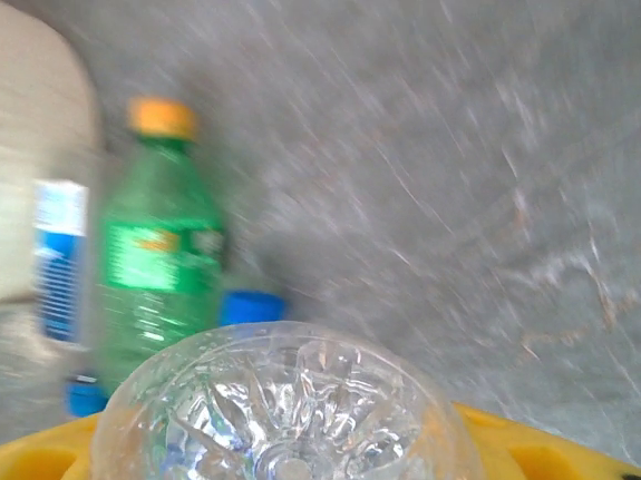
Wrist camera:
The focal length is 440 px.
The yellow cap @ [156, 116] won't move. To reach it, does the green bottle go up or down in the image?
up
Does the yellow cap @ [156, 116] need to be pushed right or left to be horizontally centred in the photo?
right
Which way should someone move the green bottle so it appears centred left-to-right in the photo, with the camera unchanged?
right
